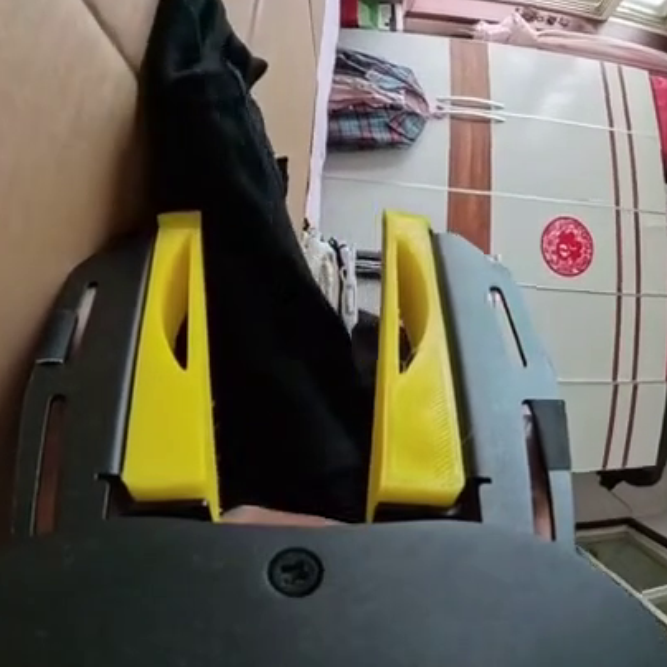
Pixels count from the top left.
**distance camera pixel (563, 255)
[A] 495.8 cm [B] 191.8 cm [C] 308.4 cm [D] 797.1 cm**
[A]

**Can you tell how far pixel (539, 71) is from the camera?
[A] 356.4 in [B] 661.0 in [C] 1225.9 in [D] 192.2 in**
[D]

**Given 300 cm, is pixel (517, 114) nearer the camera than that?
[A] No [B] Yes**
[A]

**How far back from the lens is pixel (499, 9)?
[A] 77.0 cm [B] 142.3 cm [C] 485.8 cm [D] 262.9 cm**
[C]

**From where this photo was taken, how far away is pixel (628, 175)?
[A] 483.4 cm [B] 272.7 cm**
[A]

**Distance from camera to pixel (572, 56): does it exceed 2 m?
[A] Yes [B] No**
[A]

